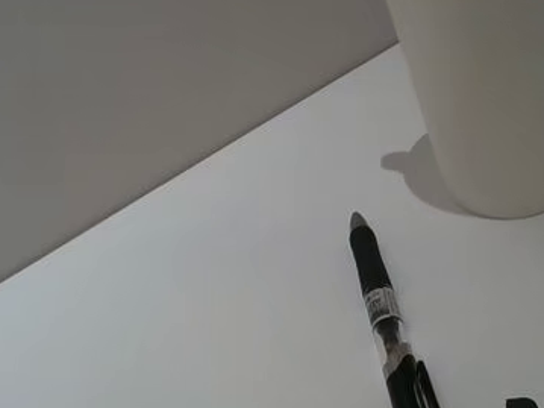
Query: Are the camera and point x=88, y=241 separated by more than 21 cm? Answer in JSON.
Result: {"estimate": true}
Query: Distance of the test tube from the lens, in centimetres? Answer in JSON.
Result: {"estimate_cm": null}
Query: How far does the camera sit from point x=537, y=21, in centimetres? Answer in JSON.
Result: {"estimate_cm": 18.2}
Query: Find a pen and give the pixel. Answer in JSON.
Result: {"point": [400, 364]}
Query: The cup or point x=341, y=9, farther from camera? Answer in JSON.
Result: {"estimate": "point x=341, y=9"}
